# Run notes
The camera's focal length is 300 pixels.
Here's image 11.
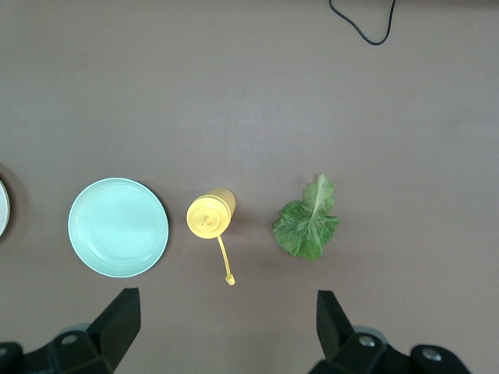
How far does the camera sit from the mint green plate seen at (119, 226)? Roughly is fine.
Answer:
About 0.60 m
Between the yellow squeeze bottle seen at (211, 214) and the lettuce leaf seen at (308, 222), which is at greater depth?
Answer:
The lettuce leaf
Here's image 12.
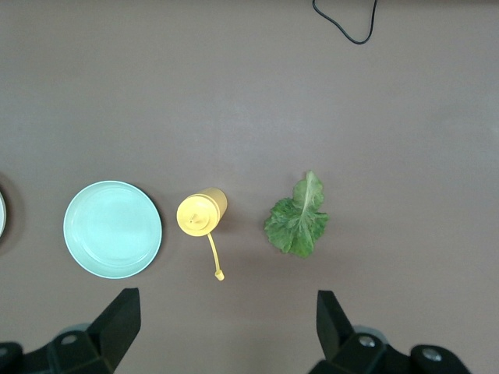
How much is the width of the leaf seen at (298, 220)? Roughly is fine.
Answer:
About 0.14 m
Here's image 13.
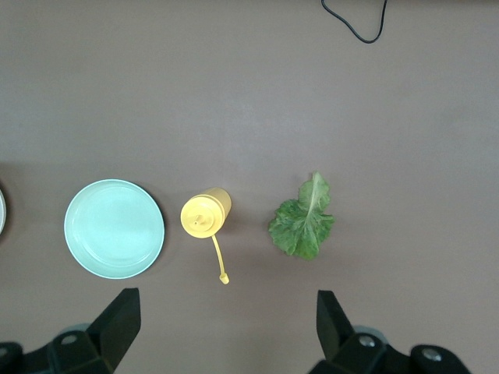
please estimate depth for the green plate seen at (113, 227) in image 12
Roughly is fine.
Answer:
About 0.61 m
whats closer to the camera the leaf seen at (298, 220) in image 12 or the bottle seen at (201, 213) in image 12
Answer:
The bottle
